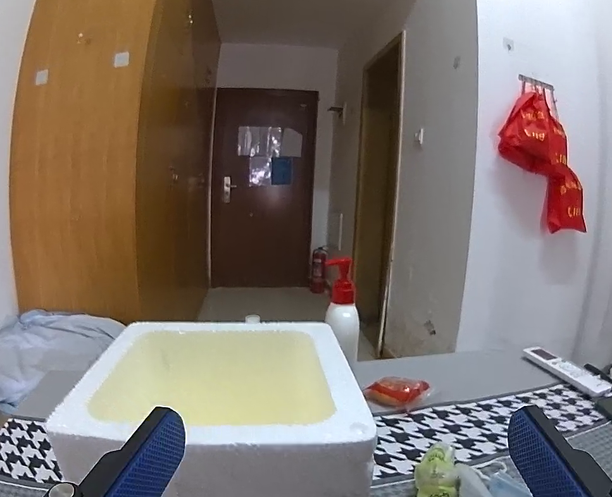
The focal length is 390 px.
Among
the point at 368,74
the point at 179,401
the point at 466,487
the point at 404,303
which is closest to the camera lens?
the point at 466,487

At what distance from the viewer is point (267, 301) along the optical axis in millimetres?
3561

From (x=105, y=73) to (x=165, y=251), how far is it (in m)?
0.960

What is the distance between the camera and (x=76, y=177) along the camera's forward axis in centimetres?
129.3

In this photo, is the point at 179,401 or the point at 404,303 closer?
the point at 179,401

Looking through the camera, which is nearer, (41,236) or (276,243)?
(41,236)

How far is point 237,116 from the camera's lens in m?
3.779

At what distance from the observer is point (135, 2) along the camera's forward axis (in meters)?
1.209

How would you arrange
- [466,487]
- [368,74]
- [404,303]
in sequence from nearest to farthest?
[466,487] → [404,303] → [368,74]

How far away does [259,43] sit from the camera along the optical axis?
3.691m

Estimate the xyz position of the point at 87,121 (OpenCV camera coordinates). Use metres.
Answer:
(-0.837, -0.501, 1.264)

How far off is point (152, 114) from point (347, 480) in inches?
63.93

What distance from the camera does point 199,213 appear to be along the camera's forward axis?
3.184 meters

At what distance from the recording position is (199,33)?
2.316 m

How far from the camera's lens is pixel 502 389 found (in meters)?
0.510

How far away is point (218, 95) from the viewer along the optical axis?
12.198 feet

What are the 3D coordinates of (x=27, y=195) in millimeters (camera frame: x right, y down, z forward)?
(-1119, -248, 1263)

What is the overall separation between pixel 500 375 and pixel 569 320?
1412mm

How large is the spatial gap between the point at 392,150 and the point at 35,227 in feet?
6.891

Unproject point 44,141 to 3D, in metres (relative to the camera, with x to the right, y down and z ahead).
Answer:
(-1.032, -0.447, 1.245)

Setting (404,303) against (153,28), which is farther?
(404,303)

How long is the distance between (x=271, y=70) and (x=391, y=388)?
12.760ft

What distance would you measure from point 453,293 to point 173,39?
5.814 ft
